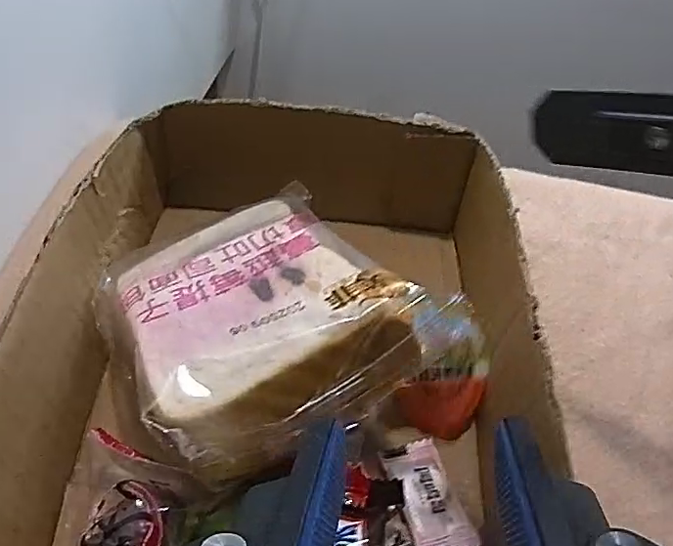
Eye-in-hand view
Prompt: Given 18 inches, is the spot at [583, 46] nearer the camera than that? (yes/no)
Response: No.

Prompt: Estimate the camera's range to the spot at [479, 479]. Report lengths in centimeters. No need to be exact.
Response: Roughly 21 centimeters.

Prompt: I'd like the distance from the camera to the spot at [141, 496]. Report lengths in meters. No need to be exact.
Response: Roughly 0.16 meters.

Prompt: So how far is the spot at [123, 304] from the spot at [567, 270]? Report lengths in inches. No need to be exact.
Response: Roughly 9 inches.

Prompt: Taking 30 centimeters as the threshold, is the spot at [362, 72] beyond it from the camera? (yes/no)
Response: Yes.

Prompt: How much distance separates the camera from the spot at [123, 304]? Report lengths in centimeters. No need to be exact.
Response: Roughly 21 centimeters.

